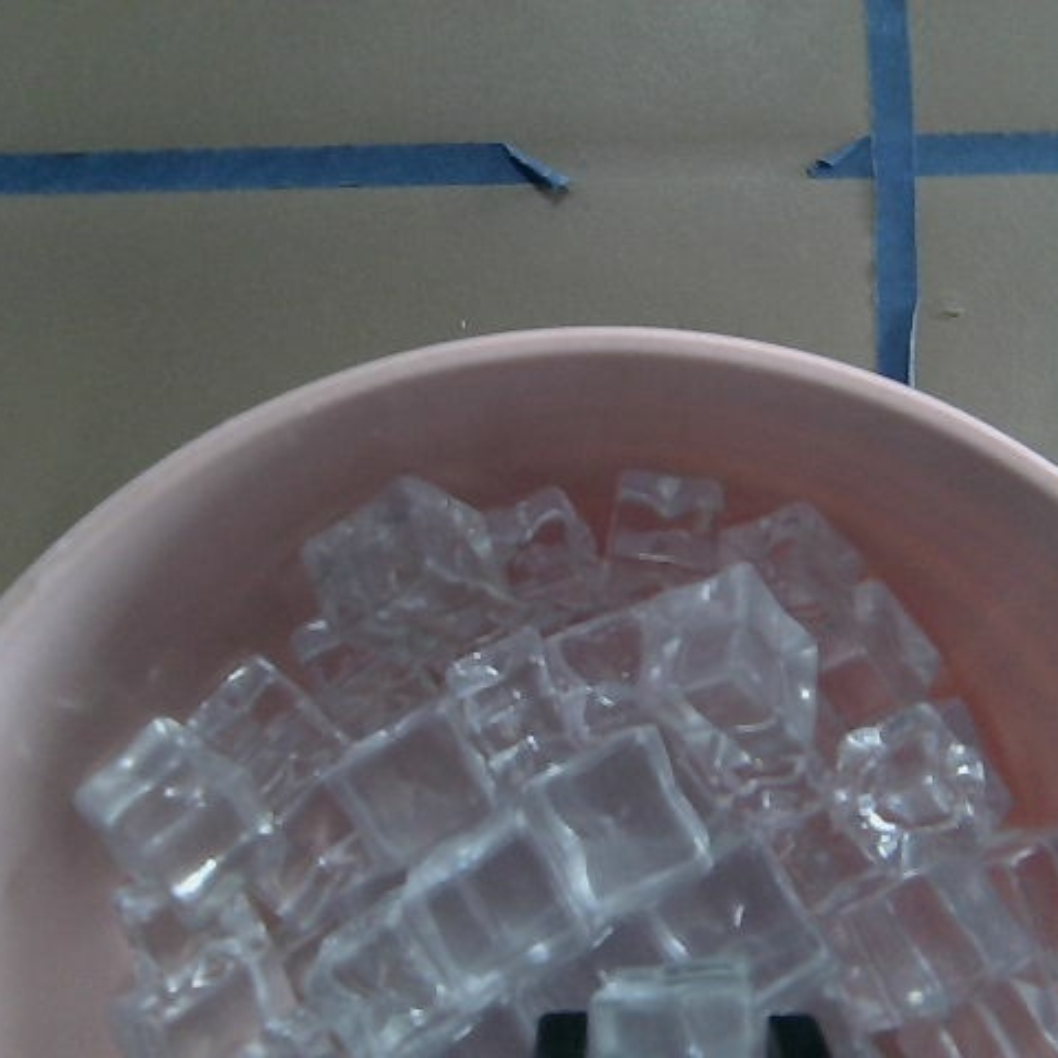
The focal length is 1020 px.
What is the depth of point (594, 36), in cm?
24.1
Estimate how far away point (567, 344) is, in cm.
16.6
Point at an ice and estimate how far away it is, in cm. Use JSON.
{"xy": [697, 1012], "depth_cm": 14.3}
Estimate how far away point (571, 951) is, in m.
0.17
